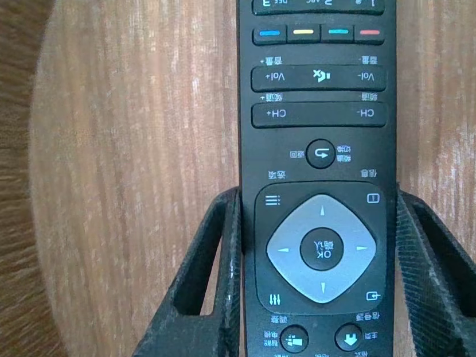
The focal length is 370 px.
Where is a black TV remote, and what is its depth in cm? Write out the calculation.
Location: (316, 43)
Opposite edges: (242, 206), (394, 206)
Apparent size = 394 − 242 = 152 px
Actual size ≈ 4.6 cm
Distance from the camera = focal length × actual size ÷ apparent size = 370 × 4.6 ÷ 152 = 11.2 cm
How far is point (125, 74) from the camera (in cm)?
13.8
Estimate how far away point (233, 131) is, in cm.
13.8
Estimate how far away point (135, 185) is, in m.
0.143
